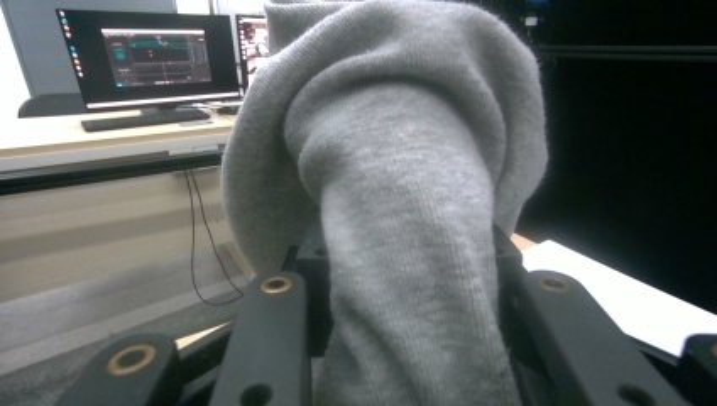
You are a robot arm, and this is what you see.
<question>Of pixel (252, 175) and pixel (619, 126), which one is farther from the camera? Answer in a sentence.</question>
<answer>I'd go with pixel (619, 126).</answer>
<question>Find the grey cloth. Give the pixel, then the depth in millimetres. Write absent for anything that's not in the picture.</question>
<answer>(406, 210), 73 mm</answer>
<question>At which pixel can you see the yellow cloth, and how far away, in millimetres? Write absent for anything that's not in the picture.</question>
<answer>absent</answer>
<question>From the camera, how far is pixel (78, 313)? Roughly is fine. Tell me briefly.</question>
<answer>1404 mm, roughly.</answer>
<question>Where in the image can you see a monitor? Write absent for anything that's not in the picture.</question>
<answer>(147, 54)</answer>
